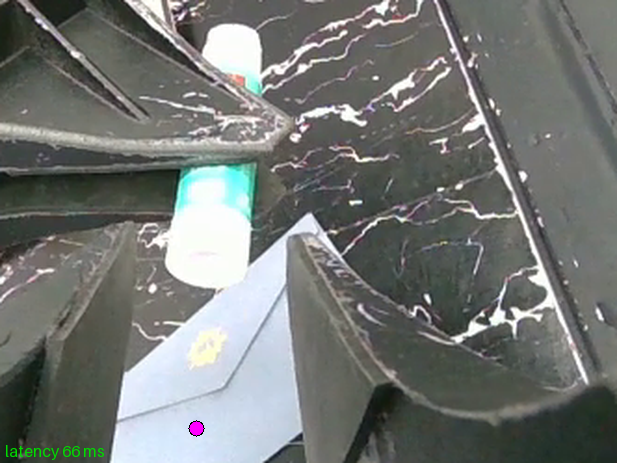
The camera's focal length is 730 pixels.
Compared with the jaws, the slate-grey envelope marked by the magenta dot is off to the left.
